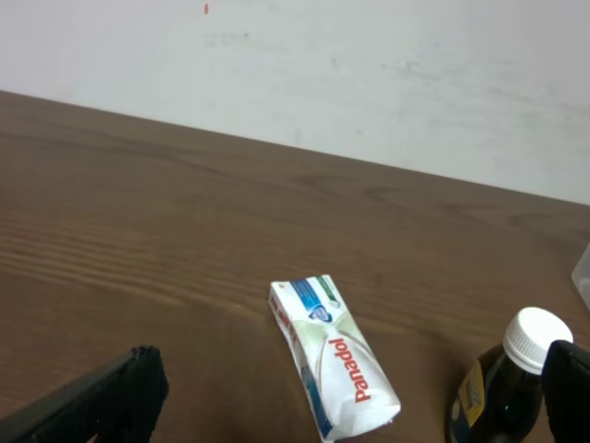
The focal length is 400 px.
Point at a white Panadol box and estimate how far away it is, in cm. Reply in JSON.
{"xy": [333, 357], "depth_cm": 26.4}
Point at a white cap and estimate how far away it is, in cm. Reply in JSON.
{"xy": [537, 336], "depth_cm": 20.4}
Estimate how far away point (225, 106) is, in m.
0.586
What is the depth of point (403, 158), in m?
0.617
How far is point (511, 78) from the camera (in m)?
0.546
